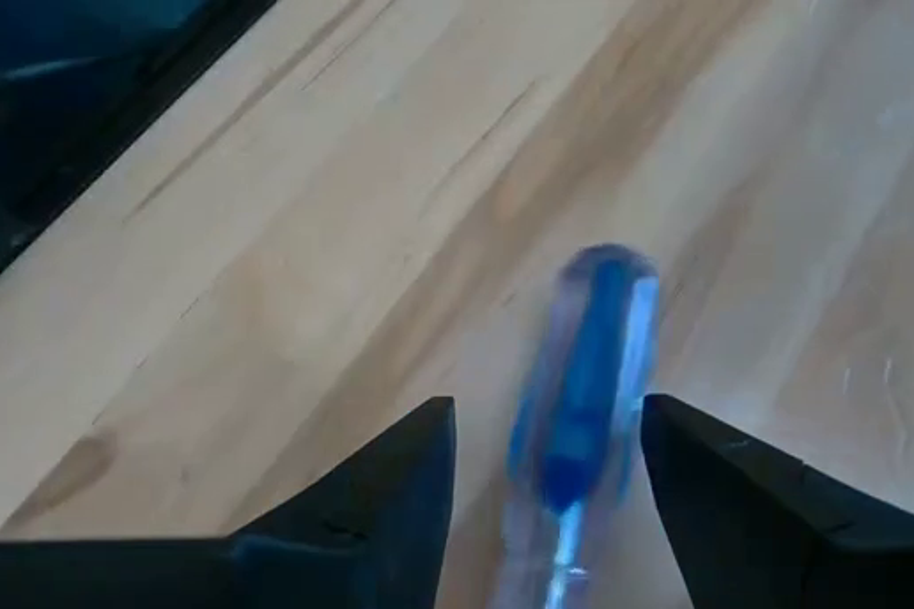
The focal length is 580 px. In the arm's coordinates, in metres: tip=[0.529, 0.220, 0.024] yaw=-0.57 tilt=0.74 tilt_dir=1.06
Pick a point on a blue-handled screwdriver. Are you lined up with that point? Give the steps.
Blue-handled screwdriver: pixel (581, 381)
Spot straight below the gripper: (552, 435)
Offset right in the image ≈ 0.008 m
Offset up in the image ≈ 0.012 m
Image right, in the arm's axes = (cos(yaw), sin(yaw)) = (cos(-0.57), sin(-0.57)) = (0.842, -0.540)
Image up, in the arm's axes = (-sin(yaw), cos(yaw)) = (0.540, 0.842)
Move = offset right × image right + offset up × image up = 0.008 × (0.842, -0.540) + 0.012 × (0.540, 0.842) = (0.013, 0.006) m
New position = tip + move = (0.529, 0.220) + (0.013, 0.006) = (0.542, 0.226) m
Distance to move = √(0.013² + 0.006²) = 0.014 m
Lined up (within 0.02 m)? 0.014 < 0.02, so yes
